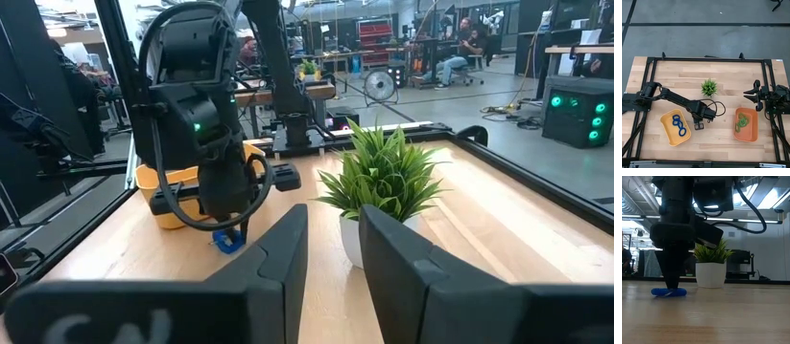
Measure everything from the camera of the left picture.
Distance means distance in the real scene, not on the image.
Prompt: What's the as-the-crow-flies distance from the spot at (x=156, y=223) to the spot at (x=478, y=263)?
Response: 18 in.

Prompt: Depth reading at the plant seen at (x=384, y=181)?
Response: 11 in.

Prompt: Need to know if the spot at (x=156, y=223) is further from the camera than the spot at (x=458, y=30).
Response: No.

